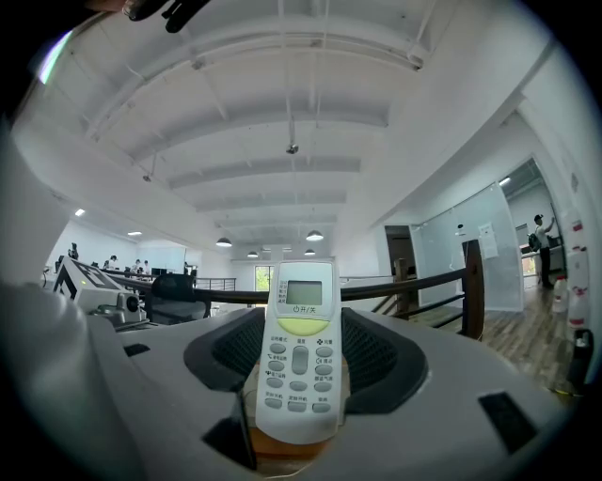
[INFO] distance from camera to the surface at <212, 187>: 3.45 meters
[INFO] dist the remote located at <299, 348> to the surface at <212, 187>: 4.47 meters
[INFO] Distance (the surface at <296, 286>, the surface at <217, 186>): 4.34 meters
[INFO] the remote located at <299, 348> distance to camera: 0.08 meters
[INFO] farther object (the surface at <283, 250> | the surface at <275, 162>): The surface at <283, 250>
